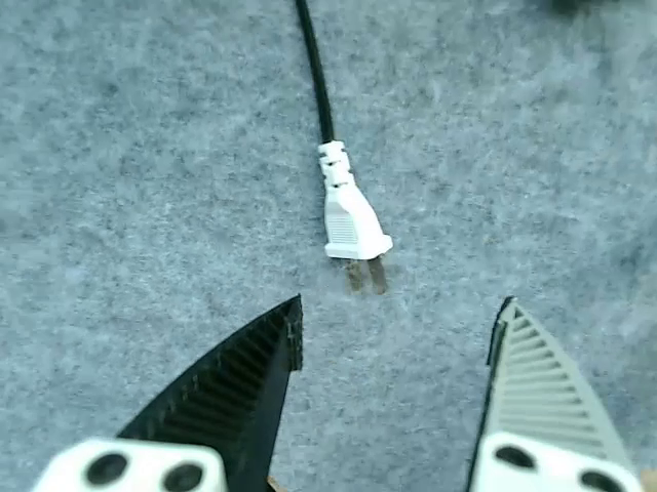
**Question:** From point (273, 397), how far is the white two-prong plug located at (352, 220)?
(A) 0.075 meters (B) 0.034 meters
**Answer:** (A) 0.075 meters

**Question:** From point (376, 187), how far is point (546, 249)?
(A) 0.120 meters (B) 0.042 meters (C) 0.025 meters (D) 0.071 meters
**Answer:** (D) 0.071 meters

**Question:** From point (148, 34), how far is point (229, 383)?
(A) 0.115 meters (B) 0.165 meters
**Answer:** (A) 0.115 meters

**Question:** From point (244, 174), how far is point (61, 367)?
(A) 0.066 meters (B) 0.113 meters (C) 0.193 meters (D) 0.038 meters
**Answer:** (B) 0.113 meters

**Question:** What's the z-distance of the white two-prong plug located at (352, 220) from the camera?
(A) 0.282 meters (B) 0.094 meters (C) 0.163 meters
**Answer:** (C) 0.163 meters

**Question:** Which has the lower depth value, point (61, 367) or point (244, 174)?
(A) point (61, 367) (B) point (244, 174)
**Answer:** (B) point (244, 174)

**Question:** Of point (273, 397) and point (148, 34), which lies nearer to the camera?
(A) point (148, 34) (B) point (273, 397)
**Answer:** (B) point (273, 397)

